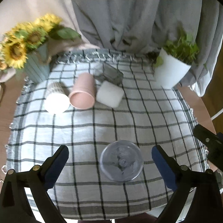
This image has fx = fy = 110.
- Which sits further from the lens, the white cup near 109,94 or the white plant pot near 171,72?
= white plant pot
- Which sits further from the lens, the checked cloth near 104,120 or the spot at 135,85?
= spot at 135,85
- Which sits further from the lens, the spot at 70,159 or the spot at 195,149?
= spot at 195,149
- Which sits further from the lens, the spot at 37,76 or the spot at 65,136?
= spot at 37,76
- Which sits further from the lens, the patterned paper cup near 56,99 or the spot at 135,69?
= spot at 135,69
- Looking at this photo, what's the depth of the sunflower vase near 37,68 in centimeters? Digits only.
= 30.0
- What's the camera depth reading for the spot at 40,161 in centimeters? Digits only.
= 21.5
